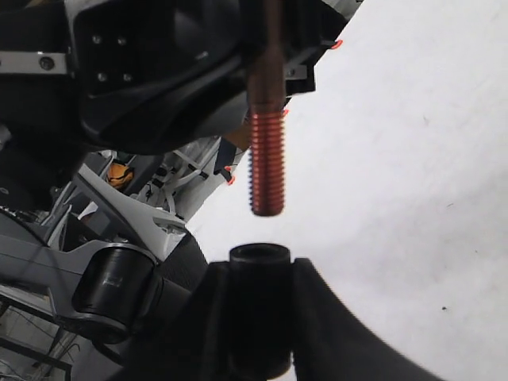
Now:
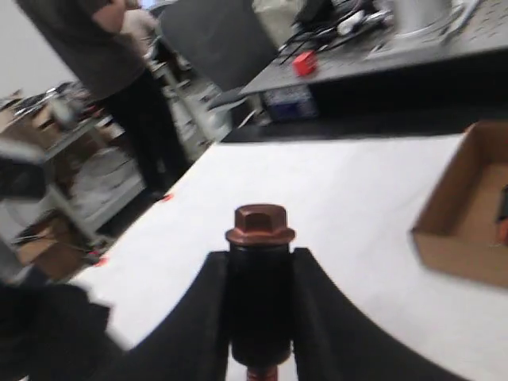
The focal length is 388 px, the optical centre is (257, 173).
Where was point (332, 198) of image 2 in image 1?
[493, 34]
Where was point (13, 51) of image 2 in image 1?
out of view
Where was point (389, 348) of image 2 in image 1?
on the gripper
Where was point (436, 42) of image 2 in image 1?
out of view
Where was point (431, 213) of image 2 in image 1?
out of view
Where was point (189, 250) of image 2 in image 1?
[316, 118]
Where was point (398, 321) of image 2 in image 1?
out of view
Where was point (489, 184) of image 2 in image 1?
out of view
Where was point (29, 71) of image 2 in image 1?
out of view
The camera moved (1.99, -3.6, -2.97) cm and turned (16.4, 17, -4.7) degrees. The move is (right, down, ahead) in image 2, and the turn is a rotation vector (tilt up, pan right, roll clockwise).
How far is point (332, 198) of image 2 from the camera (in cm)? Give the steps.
In image 1: (493, 34)
Lens distortion: small
Corrected for the turn = (493, 34) rotated by (-16.4, -17, 4.7) degrees = (353, 172)
Parallax in y = 172 − 198 = -26 px
Pixels from centre = 172 − 173 = -1 px
Depth = (focal length × move down − pixels from centre × move ahead) / parallax = (388 × (-3.6) − (-1) × (-2.97)) / (-26) = (-1396.8 − 2.97) / (-26) = -1399.77 / (-26) = 53.8 cm
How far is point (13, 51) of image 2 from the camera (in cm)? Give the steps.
In image 1: out of view, so can't triangulate
Depth ≈ 281.8 cm
